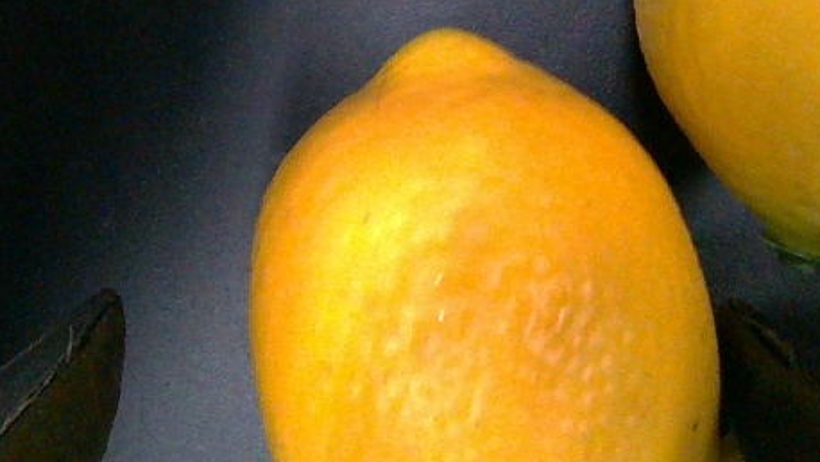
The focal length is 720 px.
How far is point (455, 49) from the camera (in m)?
0.10
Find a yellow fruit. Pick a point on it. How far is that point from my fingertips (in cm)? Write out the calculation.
Where the fingertips would meet: at (414, 321), depth ≈ 10.0 cm
Yellow fruit: at (484, 339), depth ≈ 7.2 cm
Ahead = object depth − fingertip depth = 7.2 − 10.0 = -2.8 cm
Right of the fingertips ≈ 0.5 cm
Down from the fingertips ≈ -0.5 cm
Straight-line distance = √(ahead² + right² + down²) = √((-2.8)² + 0.5² + (-0.5)²) = 2.9 cm
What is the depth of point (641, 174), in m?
0.09
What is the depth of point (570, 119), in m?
0.08
